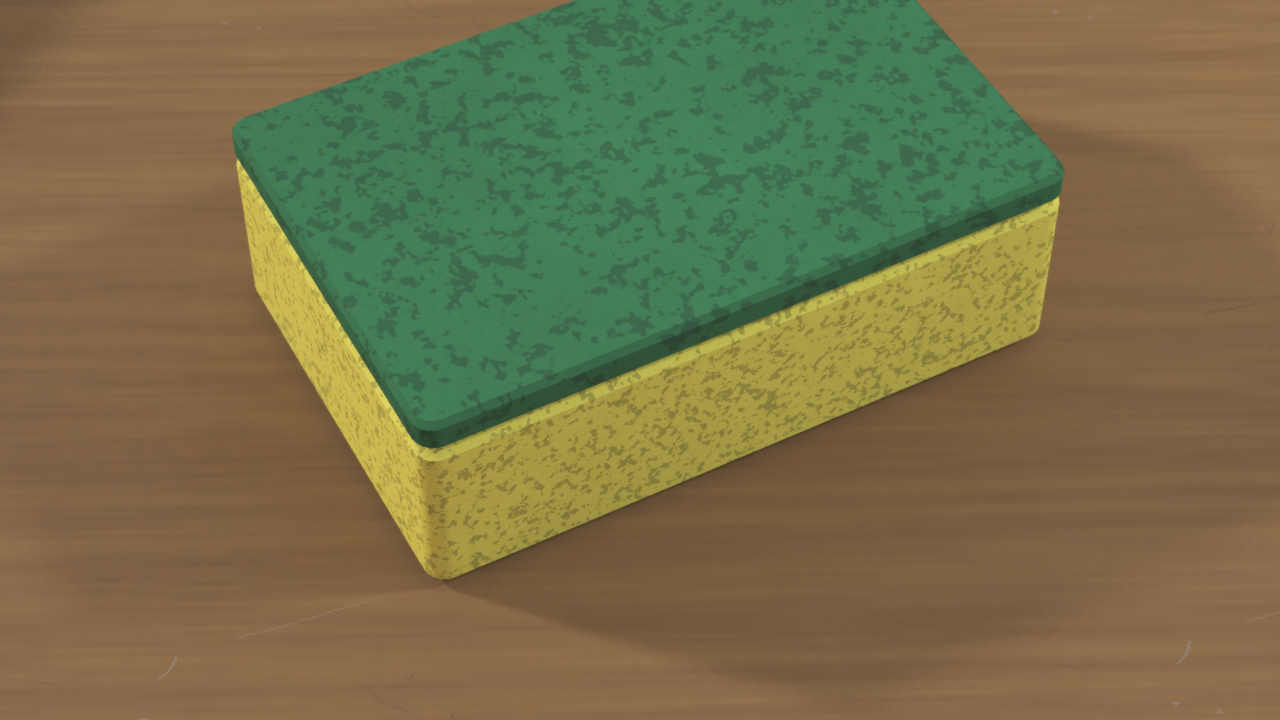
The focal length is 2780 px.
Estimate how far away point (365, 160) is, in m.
0.438
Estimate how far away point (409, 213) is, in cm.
43.1
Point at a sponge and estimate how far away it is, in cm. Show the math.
Location: (636, 248)
Opposite edges: (303, 366), (986, 79)
Size in the image = sqrt((986 - 303)^2 + (366 - 79)^2) = 741 px
Physical size: about 12.0 cm
Depth = focal length * physical size / size in the image = 2780 * 12.0 / 741 = 45.0 cm
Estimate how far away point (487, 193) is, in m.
0.433
